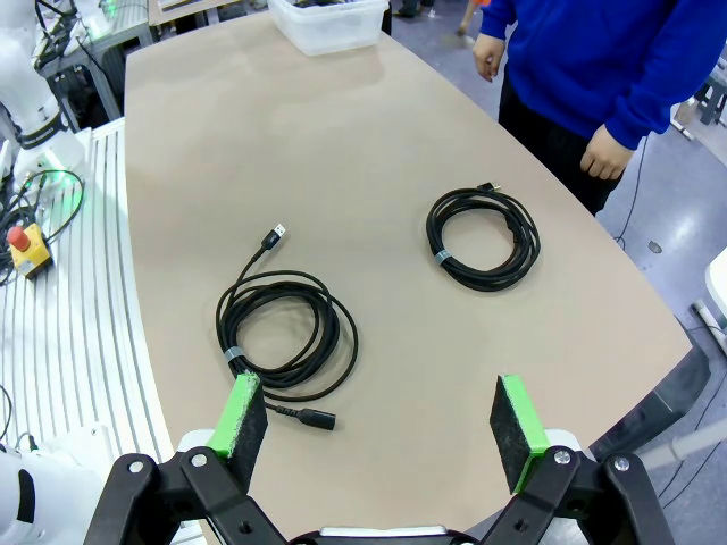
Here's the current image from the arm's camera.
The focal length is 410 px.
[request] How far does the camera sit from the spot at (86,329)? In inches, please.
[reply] 22.7
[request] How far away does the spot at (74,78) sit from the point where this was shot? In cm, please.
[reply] 181.8
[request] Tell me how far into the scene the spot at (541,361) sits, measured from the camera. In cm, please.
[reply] 40.5
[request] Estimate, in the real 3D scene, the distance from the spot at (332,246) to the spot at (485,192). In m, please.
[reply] 0.209
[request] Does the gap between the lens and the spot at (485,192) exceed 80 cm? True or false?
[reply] false
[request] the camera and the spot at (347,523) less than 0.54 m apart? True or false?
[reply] true
